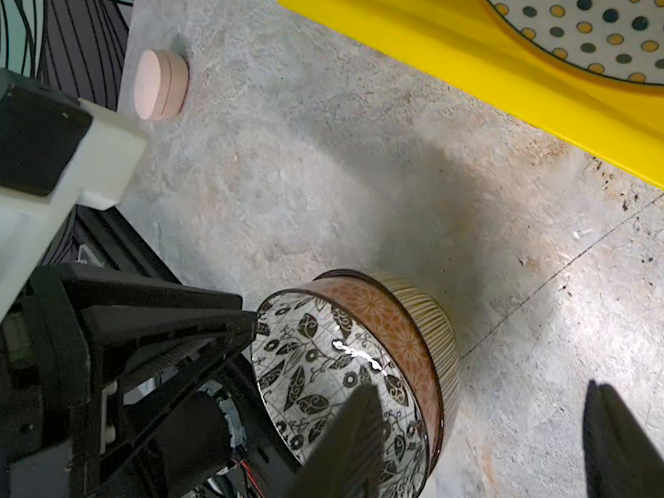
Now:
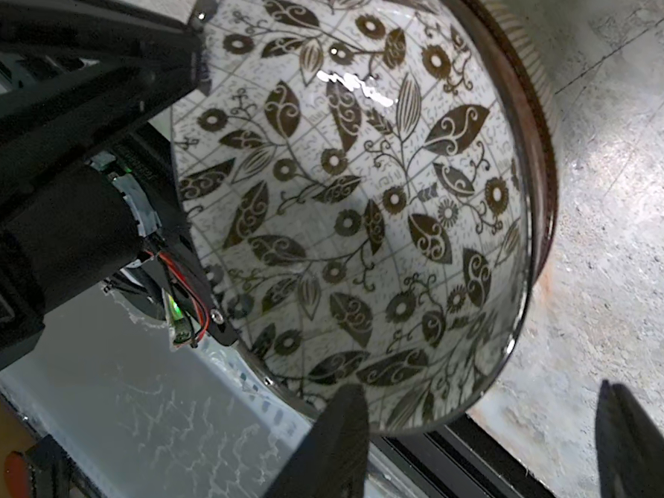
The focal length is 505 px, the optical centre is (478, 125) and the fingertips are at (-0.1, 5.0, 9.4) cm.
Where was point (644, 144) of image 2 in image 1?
[527, 374]
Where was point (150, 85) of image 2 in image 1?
[230, 344]
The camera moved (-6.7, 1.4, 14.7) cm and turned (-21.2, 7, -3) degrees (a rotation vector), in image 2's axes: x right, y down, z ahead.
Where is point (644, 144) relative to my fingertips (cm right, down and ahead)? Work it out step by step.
Match in image 1: (527, 374)
Lens distortion: small
Corrected for the turn = (527, 374) rotated by (21.2, -7, 3) degrees = (456, 170)
Shift in x = 456 - 644 = -188 px
Pixels from centre = 456 - 478 = -22 px
Depth = (focal length * move right - pixels from centre * move ahead) / shift = (505 * (-6.7) - (-22) * 14.7) / (-188) = (-3383.5 - (-323.4)) / (-188) = -3060.1 / (-188) = 16.3 cm
Right of the camera = (x - centre x) * depth / focal length = (644 - 478) * 16.3 / 505 = 5.4 cm
Down from the camera = (y - centre y) * depth / focal length = (144 - 125) * 16.3 / 505 = 0.6 cm
From the fingertips = (right, down, depth) - fingertips = (5.4, 0.6, 16.3) - (-0.1, 5.0, 9.4) = (5.5, -4.4, 6.9) cm
If I closed now, would that point be between the fingertips? no
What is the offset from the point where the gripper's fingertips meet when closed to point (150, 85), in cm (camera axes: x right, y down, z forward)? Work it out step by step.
Match in image 1: (230, 344)
Lens distortion: small, but non-square pixels can throw off triangulation
Estimated depth ≈ 13.1 cm
Right of the camera = (x - centre x) * depth / focal length = (150 - 478) * 13.1 / 505 = -8.5 cm
Down from the camera = (y - centre y) * depth / focal length = (85 - 125) * 13.1 / 505 = -1.0 cm
From the fingertips = (right, down, depth) - fingertips = (-8.5, -1.0, 13.1) - (-0.1, 5.0, 9.4) = (-8.4, -6.0, 3.7) cm
If I closed now, would that point be between the fingertips? no
